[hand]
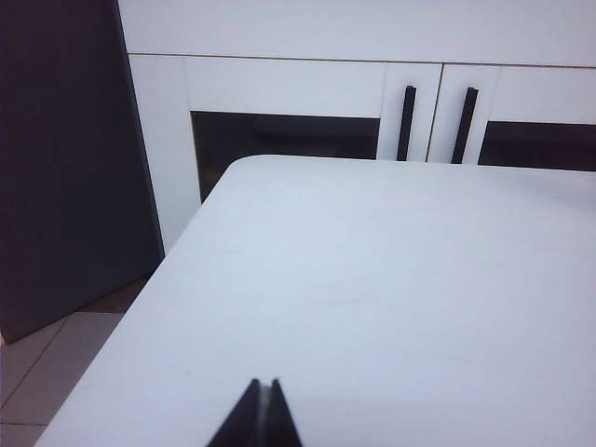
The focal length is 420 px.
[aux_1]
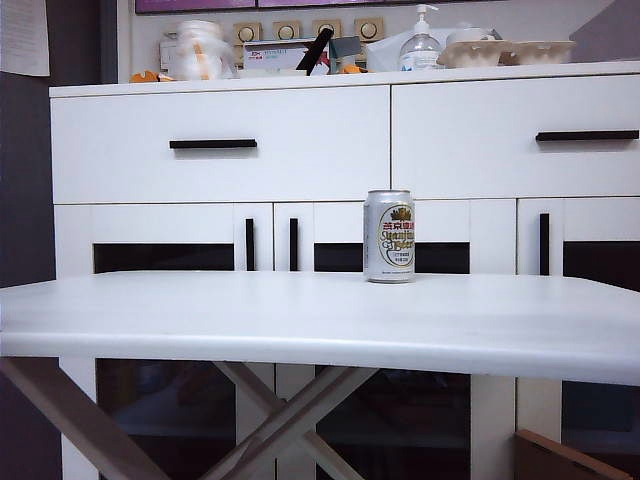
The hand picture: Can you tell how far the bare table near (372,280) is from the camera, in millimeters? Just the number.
329

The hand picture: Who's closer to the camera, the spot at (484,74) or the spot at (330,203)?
spot at (330,203)

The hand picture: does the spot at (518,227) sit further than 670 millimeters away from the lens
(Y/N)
N

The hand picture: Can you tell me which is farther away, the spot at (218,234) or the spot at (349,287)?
spot at (218,234)

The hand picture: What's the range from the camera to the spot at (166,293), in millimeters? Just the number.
313

